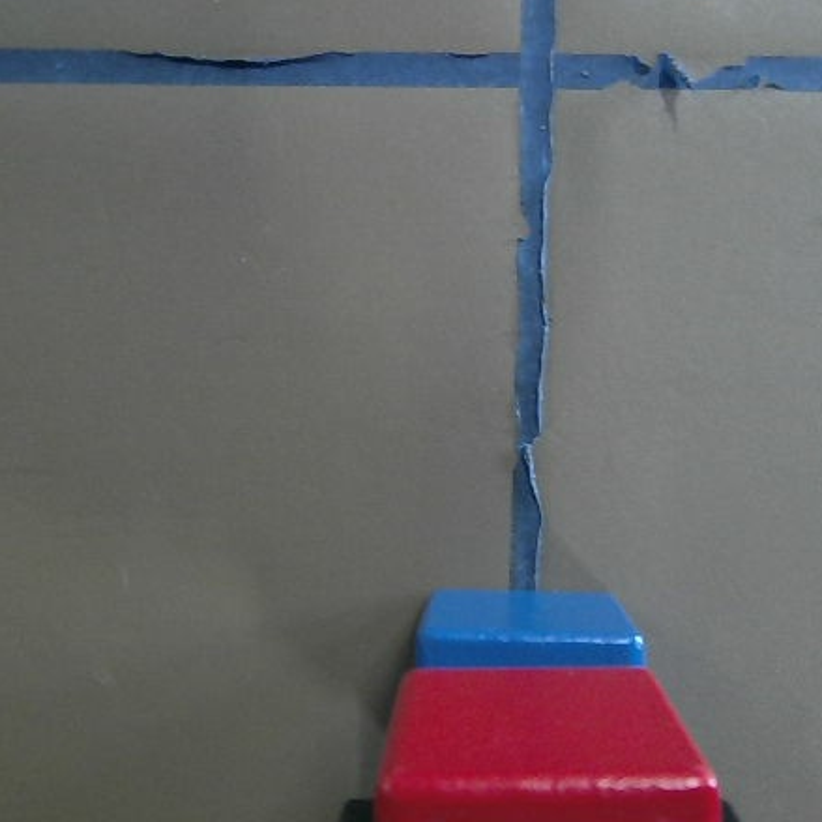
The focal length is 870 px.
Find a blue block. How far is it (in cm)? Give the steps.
Position in the image: (530, 630)
Endpoints: (418, 629), (635, 629)
Span in pixels = 635 − 418 = 217 px
Real span ≈ 4.9 cm
Depth = focal length × real span ÷ span in pixels = 870 × 4.9 ÷ 217 = 19.6 cm
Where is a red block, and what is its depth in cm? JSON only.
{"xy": [547, 744], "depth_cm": 14.5}
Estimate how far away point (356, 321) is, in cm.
24.1
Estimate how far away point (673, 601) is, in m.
0.237
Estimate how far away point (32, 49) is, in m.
0.246
